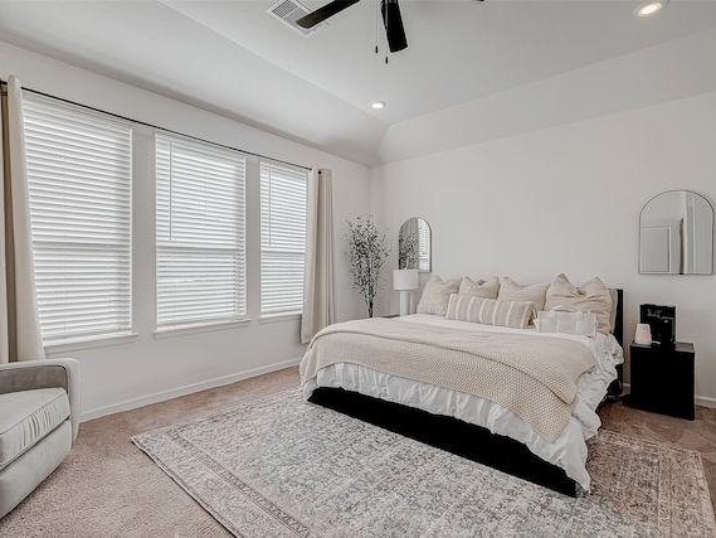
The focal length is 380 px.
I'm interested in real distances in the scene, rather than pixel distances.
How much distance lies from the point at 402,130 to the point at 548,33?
2183mm

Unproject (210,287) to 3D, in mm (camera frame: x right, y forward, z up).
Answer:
(-1483, 3837, -192)

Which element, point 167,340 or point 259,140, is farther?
point 259,140

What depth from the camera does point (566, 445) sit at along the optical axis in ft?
6.28

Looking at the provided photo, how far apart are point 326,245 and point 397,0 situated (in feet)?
9.46

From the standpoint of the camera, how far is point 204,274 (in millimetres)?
3788

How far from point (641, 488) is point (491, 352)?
1.01 metres

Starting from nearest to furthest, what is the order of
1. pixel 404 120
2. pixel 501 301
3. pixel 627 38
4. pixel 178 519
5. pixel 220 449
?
pixel 178 519 < pixel 220 449 < pixel 627 38 < pixel 501 301 < pixel 404 120

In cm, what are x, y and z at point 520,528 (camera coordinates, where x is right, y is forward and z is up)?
(74, 173, -118)

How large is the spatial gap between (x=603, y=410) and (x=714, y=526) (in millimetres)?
1518

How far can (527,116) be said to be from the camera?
410 cm

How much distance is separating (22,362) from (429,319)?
3.33 meters

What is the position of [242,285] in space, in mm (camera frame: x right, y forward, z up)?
(-1252, 4119, -179)

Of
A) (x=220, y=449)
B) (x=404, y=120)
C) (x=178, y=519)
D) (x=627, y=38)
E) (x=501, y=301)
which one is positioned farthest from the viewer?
(x=404, y=120)

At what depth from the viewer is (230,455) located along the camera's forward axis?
2421mm

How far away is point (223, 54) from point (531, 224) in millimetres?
3523

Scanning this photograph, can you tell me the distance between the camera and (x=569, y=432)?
1941 millimetres

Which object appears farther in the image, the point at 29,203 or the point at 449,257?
the point at 449,257

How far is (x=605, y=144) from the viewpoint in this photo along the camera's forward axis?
3.81 meters

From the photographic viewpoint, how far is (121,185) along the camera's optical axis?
318 cm

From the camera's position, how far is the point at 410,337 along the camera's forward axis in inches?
110

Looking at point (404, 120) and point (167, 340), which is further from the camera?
point (404, 120)

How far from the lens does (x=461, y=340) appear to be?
267 centimetres
